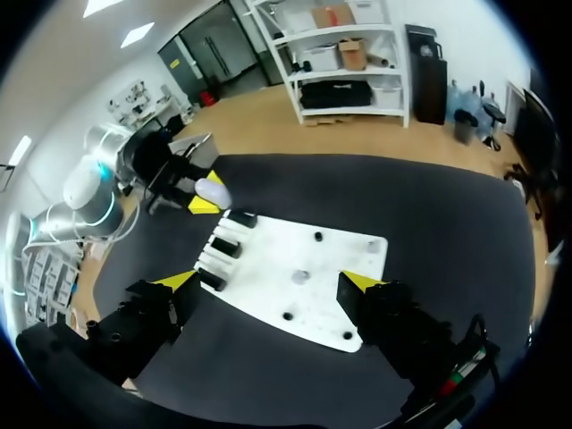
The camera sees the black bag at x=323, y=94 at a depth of 163.0 cm.
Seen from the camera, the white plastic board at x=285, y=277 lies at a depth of 25.4 cm.
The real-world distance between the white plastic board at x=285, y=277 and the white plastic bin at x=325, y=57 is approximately 173.8 cm.
